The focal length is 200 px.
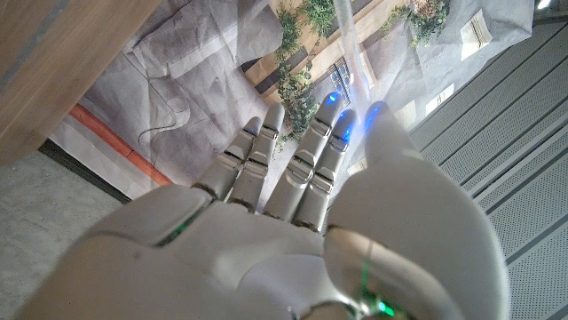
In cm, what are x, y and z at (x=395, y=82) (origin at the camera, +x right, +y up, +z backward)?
(39.2, 28.5, -71.9)

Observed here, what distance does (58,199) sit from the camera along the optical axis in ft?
1.834

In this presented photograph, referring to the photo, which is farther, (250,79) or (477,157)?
(477,157)

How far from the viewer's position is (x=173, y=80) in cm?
58.5

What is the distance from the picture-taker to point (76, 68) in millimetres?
436

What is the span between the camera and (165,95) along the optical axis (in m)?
0.597

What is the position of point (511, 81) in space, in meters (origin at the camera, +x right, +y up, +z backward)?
(1.649, 0.582, -1.453)

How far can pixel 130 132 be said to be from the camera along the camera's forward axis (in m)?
0.620

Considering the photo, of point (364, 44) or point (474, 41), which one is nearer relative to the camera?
point (364, 44)

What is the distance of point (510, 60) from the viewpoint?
155.5 cm

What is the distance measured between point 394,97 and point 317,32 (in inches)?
14.36

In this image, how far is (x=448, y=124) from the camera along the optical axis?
155.7 centimetres

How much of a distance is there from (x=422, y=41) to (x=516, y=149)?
1087mm

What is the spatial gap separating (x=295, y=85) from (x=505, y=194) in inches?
52.06

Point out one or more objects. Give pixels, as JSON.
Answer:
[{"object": "pipette", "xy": [349, 36]}]

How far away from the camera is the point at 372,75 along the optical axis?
688mm

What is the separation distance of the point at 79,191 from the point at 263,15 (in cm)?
74.9
